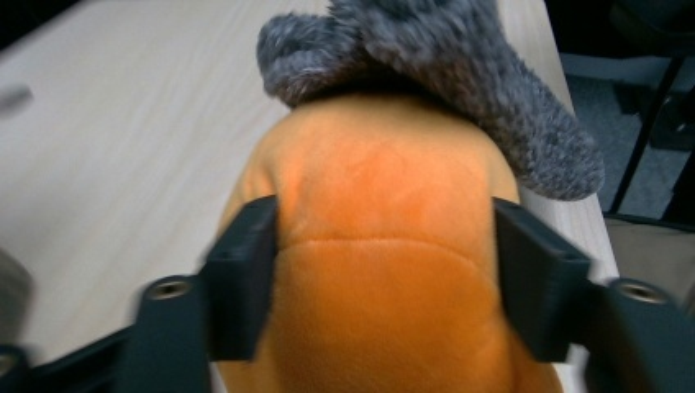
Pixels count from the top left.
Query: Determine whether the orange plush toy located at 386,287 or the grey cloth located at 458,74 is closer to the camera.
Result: orange plush toy
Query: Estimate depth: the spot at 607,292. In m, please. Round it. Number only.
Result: 0.07
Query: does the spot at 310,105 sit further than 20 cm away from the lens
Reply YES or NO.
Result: NO.
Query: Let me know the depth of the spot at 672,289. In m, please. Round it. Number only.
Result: 0.28
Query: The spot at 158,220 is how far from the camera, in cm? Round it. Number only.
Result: 24
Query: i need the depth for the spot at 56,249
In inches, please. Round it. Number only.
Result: 9
